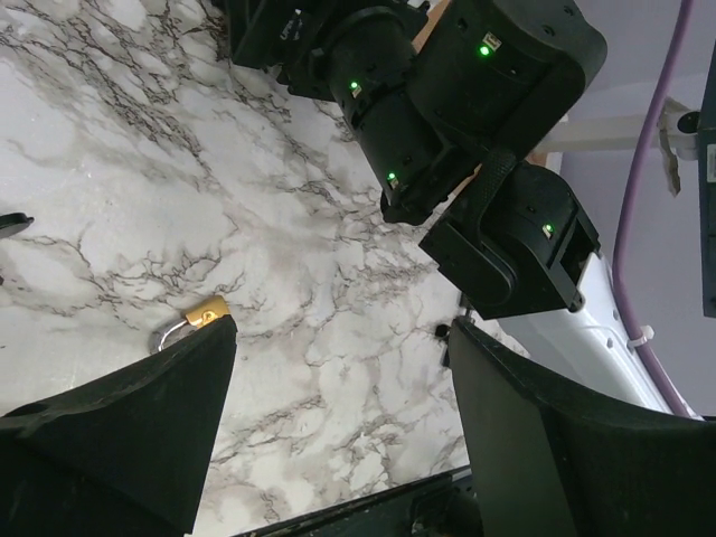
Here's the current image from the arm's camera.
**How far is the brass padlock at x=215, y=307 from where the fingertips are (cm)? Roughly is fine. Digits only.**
20

